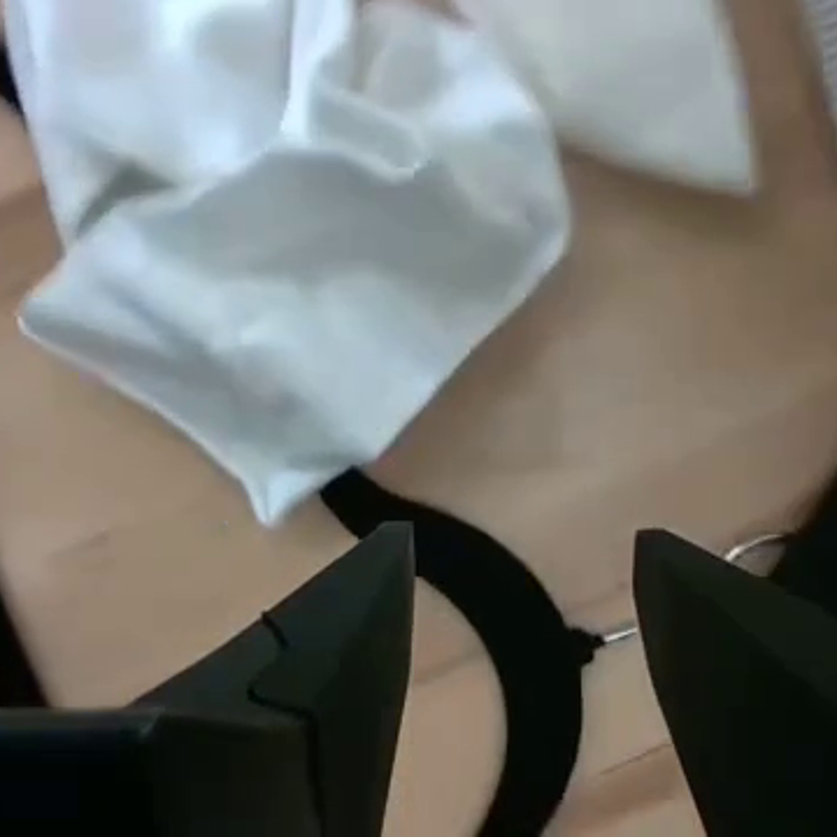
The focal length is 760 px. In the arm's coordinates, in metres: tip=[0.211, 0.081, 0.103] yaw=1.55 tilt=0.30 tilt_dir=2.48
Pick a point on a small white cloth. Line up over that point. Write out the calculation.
Small white cloth: at (289, 233)
Spot straight below the gripper: (426, 454)
Error right in the picture ≈ -0.035 m
Error up in the picture ≈ 0.057 m
Picture right, in the arm's axes = (cos(yaw), sin(yaw)) = (cos(1.55), sin(1.55)) = (0.021, 1.000)
Picture up, in the arm's axes = (-sin(yaw), cos(yaw)) = (-1.000, 0.021)
Move = error right × picture right + error up × picture up = -0.035 × (0.021, 1.000) + 0.057 × (-1.000, 0.021) = (-0.058, -0.034) m
Goal = tip + move = (0.211, 0.081) + (-0.058, -0.034) = (0.153, 0.047) m
Distance to move = √((-0.058)² + (-0.034)²) = 0.067 m
Lined up before moving (within 0.02 m)? 0.067 ≥ 0.02, so no
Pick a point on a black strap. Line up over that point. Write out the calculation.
Black strap: at (498, 605)
Spot straight below the gripper: (426, 454)
Error right in the picture ≈ 0.022 m
Error up in the picture ≈ -0.047 m
Picture right, in the arm's axes = (cos(yaw), sin(yaw)) = (cos(1.55), sin(1.55)) = (0.021, 1.000)
Picture up, in the arm's axes = (-sin(yaw), cos(yaw)) = (-1.000, 0.021)
Move = error right × picture right + error up × picture up = 0.022 × (0.021, 1.000) + (-0.047) × (-1.000, 0.021) = (0.047, 0.021) m
Goal = tip + move = (0.211, 0.081) + (0.047, 0.021) = (0.258, 0.102) m
Distance to move = √(0.047² + 0.021²) = 0.051 m
Lined up before moving (within 0.02 m)? 0.051 ≥ 0.02, so no
